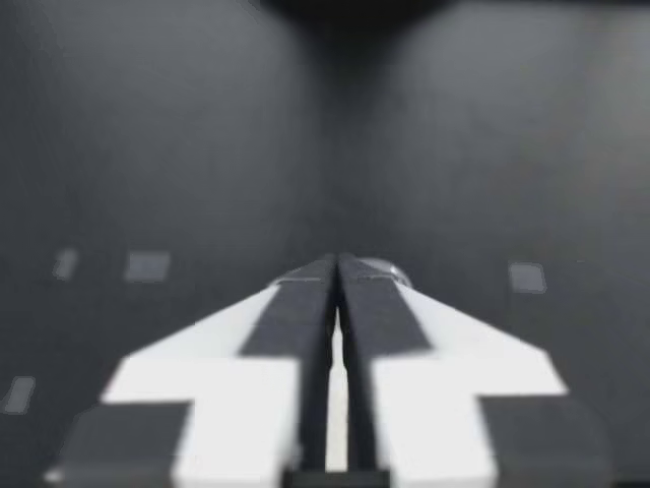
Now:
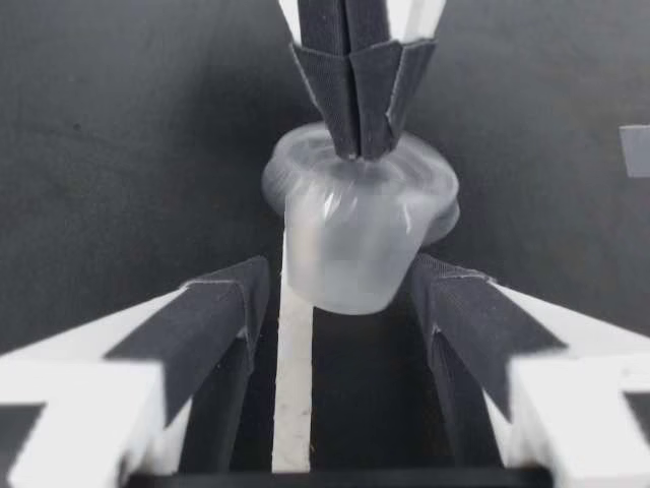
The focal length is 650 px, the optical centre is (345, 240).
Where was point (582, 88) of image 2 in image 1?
[488, 247]
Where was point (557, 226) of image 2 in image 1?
[474, 315]
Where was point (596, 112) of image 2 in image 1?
[495, 259]
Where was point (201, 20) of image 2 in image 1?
[288, 214]
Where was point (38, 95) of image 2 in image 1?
[205, 251]
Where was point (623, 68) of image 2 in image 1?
[510, 237]
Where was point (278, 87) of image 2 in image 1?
[329, 247]
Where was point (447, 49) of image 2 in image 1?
[416, 228]
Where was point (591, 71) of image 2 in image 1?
[493, 239]
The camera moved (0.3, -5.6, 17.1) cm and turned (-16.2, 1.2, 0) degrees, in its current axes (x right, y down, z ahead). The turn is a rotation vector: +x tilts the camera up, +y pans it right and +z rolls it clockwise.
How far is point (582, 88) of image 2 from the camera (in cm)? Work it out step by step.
In image 1: (488, 247)
Lens distortion: small
Without the rotation = (488, 247) rotated by (16.2, -1.2, 0) degrees = (479, 59)
Parallax in x = 479 - 582 = -103 px
Pixels from centre = 479 - 345 = 134 px
Depth = (focal length × move right - pixels from centre × move ahead) / parallax = (650 × 0.3 - 134 × 17.1) / (-103) = (195 - 2291.4) / (-103) = -2096.4 / (-103) = 20.4 cm
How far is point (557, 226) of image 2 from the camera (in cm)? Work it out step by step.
In image 1: (474, 315)
Lens distortion: small
Without the rotation = (474, 315) rotated by (16.2, -1.2, 0) degrees = (461, 130)
Parallax in x = 461 - 557 = -96 px
Pixels from centre = 461 - 345 = 116 px
Depth = (focal length × move right - pixels from centre × move ahead) / parallax = (650 × 0.3 - 116 × 17.1) / (-96) = (195 - 1983.6) / (-96) = -1788.6 / (-96) = 18.6 cm
